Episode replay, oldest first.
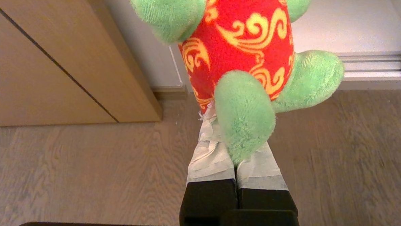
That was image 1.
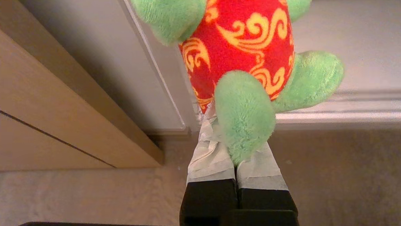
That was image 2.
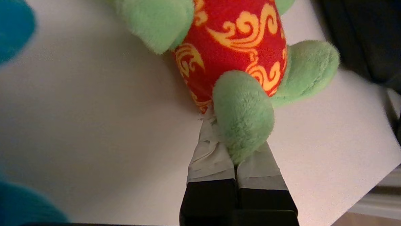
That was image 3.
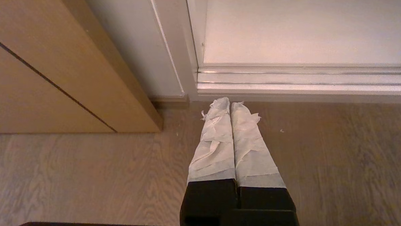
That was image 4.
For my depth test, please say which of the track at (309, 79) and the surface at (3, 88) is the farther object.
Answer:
The track at (309, 79)
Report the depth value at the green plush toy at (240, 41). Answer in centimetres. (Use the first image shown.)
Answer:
~12.5 centimeters
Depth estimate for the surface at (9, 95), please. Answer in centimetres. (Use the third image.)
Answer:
~12.1 centimeters
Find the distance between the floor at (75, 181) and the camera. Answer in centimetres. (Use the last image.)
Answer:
~73.3 centimeters
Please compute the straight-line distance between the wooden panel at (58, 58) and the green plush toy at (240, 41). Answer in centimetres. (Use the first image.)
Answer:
~51.1 centimeters
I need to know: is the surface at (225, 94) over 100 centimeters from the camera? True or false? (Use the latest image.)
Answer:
False
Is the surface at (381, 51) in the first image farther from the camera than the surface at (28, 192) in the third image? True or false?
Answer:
True
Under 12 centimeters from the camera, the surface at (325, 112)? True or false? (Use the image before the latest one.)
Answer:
False
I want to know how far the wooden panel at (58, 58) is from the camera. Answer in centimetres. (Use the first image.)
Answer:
~50.0 centimeters
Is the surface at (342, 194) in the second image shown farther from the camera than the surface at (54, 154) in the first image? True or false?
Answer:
False
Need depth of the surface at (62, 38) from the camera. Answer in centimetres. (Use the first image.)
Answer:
~44.3 centimeters
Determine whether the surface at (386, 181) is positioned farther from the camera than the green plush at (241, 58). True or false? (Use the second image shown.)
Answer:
True
